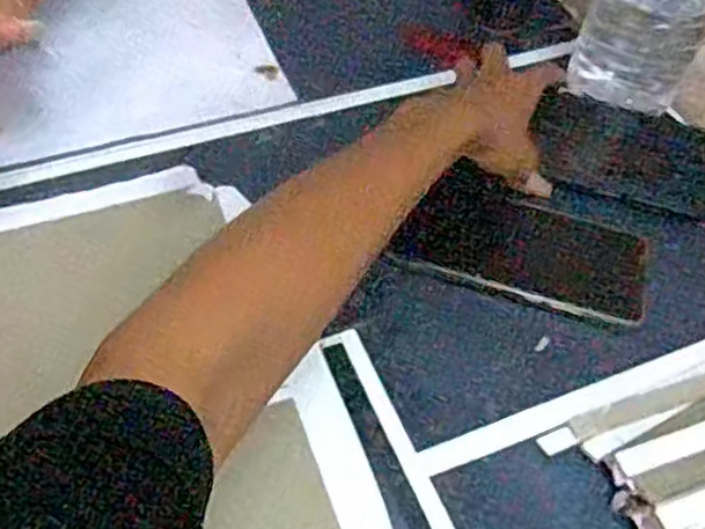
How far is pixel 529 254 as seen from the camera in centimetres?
53.7

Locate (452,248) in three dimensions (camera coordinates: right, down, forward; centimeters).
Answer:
(6.8, -1.2, 53.3)

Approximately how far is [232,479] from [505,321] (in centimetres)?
19.6

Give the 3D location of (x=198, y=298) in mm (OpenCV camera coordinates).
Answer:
(-57, 12, 288)

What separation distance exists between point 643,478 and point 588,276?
15.1cm

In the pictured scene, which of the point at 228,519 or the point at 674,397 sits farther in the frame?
the point at 674,397

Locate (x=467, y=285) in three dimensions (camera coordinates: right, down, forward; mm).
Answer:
(76, 12, 518)

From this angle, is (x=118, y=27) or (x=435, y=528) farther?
(x=118, y=27)

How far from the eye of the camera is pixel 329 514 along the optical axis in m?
0.42

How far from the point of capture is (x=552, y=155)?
0.57 metres

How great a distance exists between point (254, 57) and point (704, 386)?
16.24 inches

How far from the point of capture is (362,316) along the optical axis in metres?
0.49

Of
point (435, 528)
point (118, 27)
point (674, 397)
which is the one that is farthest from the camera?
point (118, 27)

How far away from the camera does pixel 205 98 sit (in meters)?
0.61

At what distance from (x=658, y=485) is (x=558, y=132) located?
26.7 cm

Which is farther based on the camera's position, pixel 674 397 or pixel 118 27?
pixel 118 27

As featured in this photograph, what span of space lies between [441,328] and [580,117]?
214 mm

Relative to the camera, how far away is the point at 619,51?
0.59m

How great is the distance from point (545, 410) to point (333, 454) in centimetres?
12.7

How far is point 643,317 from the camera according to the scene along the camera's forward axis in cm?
50.9

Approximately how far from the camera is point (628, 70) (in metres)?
0.59

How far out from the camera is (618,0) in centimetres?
56.8

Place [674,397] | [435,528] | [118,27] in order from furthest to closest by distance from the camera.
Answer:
[118,27], [674,397], [435,528]
